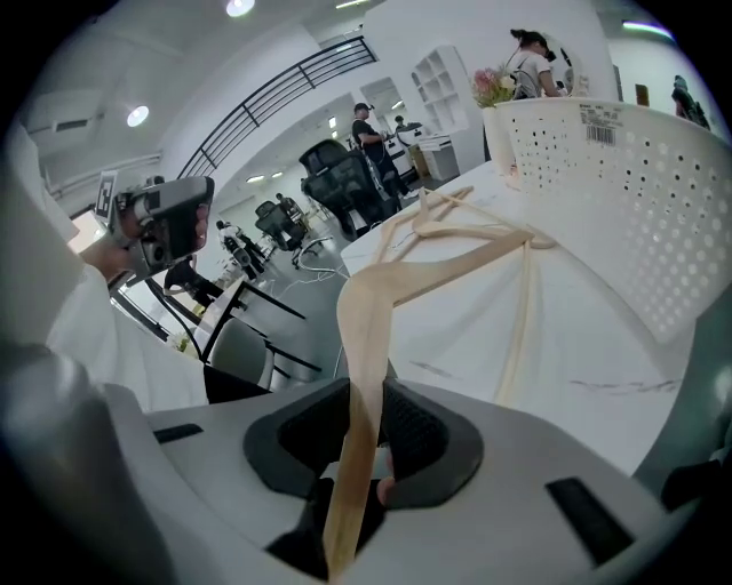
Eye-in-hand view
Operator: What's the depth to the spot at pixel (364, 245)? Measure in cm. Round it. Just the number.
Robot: 50
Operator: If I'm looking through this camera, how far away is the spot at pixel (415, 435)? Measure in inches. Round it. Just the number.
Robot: 3
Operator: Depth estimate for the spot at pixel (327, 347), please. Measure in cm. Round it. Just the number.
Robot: 134
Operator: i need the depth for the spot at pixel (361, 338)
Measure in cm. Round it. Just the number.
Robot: 12
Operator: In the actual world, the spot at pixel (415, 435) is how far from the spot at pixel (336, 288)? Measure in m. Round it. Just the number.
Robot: 1.81
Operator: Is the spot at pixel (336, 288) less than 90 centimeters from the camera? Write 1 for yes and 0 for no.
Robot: 0
